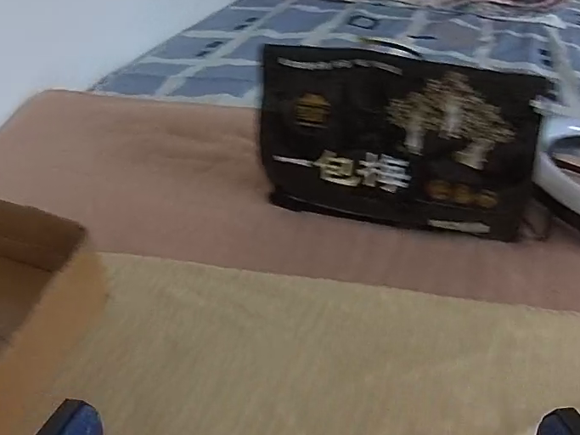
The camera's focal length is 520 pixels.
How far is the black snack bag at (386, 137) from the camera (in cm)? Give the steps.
True span ≈ 22.7 cm
Opposite edges: (260, 118), (533, 160)
Span in pixels = √((533 - 260)² + (160 - 118)²) = 276 px
Depth = focal length · true span / span in pixels = 520 · 22.7 / 276 = 42.8 cm
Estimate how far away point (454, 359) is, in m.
0.336
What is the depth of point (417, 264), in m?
0.415
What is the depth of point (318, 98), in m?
0.411
